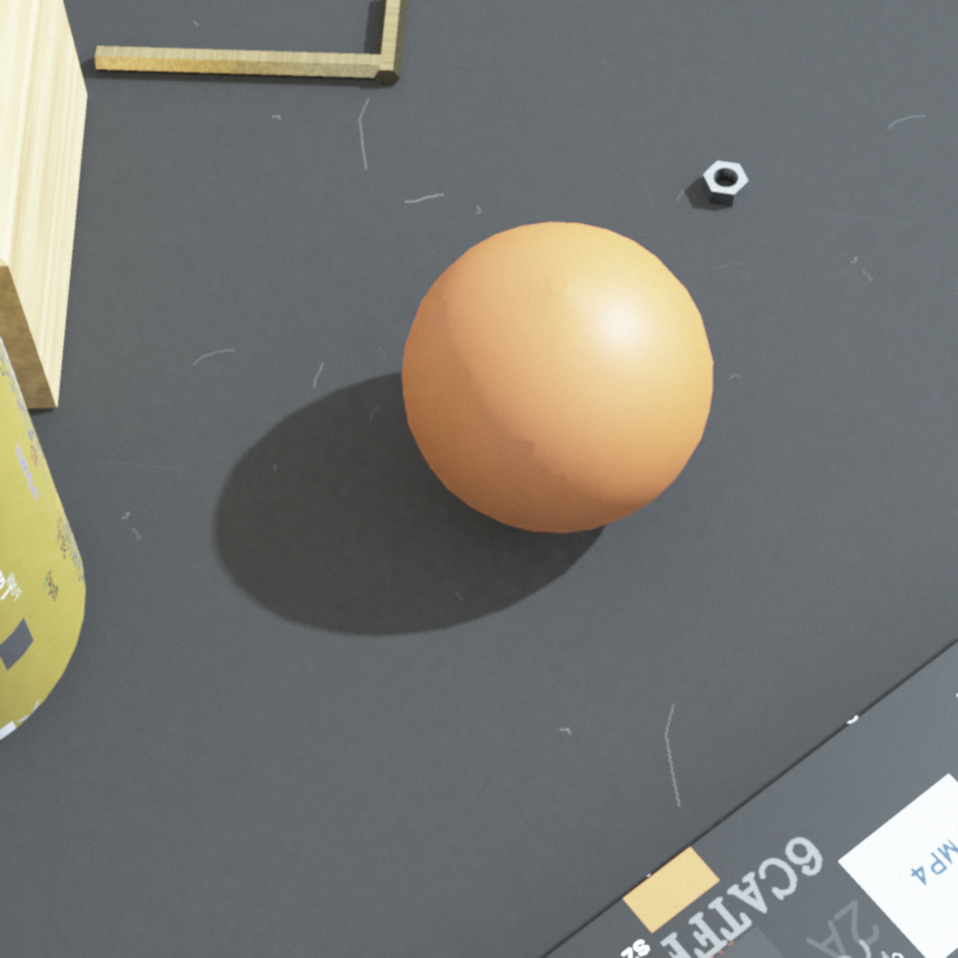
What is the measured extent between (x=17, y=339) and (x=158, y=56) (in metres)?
0.11

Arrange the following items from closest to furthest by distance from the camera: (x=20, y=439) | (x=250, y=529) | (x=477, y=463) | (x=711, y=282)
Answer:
(x=20, y=439)
(x=477, y=463)
(x=250, y=529)
(x=711, y=282)

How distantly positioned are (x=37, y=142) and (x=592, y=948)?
0.22m

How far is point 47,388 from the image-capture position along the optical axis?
48.6cm

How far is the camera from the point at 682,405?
43.5 cm

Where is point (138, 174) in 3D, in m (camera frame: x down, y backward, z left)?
(-0.076, -0.530, 0.085)

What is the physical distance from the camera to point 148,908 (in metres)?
0.43

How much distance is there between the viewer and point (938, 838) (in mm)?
409

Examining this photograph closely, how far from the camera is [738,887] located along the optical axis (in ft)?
1.33

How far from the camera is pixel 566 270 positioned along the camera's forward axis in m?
0.43

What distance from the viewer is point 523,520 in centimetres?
44.5

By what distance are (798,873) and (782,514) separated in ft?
0.32

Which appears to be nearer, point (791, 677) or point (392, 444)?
point (791, 677)

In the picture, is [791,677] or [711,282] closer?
[791,677]

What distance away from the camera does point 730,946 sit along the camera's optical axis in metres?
0.40

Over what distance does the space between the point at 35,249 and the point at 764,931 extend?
0.22 meters

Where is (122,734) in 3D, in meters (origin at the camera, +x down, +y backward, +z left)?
(0.054, -0.451, 0.076)

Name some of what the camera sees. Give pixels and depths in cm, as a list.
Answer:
- nut [724, 174]: 52.4 cm
- ball [557, 377]: 42.3 cm
